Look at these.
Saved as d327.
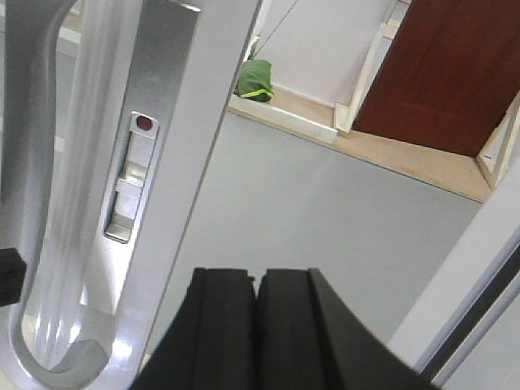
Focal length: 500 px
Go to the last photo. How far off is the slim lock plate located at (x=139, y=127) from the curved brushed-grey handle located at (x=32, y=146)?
60 mm.
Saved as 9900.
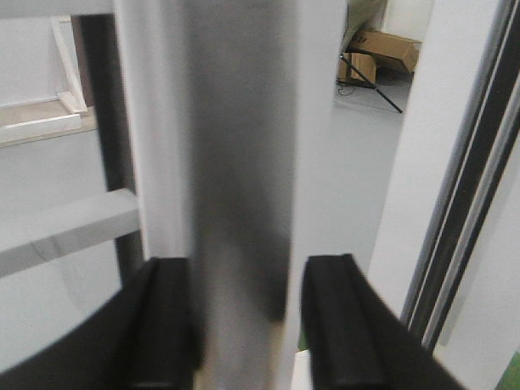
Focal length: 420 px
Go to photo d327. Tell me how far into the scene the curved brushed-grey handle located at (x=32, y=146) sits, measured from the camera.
235 mm.
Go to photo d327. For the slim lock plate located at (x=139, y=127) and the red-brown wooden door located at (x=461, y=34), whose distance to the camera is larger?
The red-brown wooden door.
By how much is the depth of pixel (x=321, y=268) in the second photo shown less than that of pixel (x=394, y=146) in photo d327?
2672 mm.
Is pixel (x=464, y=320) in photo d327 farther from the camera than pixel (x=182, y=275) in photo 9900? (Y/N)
Y.
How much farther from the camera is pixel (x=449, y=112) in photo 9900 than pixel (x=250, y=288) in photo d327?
214 mm.
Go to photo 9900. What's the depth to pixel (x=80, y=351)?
72 mm.
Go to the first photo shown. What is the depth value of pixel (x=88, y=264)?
334 mm.
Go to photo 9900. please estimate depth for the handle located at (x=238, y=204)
99 mm.
